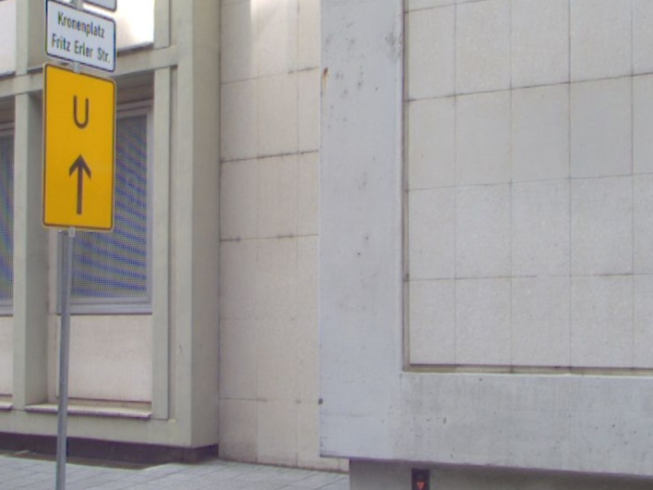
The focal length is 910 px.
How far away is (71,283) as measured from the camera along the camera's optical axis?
10191 mm

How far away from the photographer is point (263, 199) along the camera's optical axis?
30.7 ft

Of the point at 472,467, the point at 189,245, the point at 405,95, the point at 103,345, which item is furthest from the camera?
the point at 103,345

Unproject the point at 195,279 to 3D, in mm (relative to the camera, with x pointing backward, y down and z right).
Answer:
(-9049, 336, -1333)

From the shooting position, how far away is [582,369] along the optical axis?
5.10m

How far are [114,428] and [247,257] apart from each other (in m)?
2.23

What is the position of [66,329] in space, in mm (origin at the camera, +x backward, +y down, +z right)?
(-10077, 921, -2993)

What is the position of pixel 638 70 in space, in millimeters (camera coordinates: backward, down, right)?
(-5150, -864, 1601)

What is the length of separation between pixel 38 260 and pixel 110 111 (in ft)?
17.0

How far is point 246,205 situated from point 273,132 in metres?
0.76

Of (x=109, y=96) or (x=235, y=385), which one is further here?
(x=235, y=385)

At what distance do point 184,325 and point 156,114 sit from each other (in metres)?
2.13

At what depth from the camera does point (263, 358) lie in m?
9.22

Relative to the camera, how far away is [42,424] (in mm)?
9700

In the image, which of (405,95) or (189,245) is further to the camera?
(189,245)

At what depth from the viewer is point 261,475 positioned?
28.3 ft

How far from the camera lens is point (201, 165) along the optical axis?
30.3 ft

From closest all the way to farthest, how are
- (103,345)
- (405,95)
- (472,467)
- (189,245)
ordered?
(472,467) → (405,95) → (189,245) → (103,345)

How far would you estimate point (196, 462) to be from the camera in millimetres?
9121

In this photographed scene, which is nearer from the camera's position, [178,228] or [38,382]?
[178,228]

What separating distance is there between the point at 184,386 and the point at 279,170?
7.61 feet

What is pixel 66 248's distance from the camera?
1014 cm

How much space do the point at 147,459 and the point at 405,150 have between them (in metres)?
5.23
